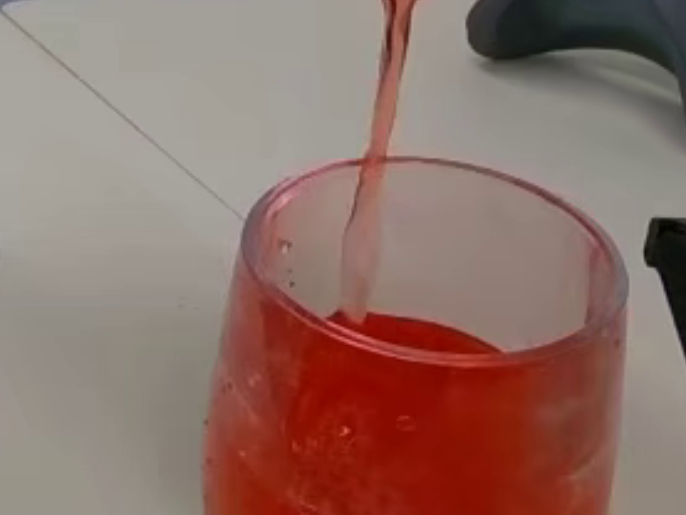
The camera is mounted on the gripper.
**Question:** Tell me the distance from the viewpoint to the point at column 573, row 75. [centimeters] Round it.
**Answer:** 65 cm

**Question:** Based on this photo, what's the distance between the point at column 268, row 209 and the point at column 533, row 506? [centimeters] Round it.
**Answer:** 6 cm

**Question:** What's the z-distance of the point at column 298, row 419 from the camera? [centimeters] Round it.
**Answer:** 15 cm

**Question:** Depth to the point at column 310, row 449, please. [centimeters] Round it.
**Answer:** 15 cm

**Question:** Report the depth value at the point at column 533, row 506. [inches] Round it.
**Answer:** 6 in

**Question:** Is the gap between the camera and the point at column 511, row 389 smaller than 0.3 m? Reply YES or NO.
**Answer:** YES

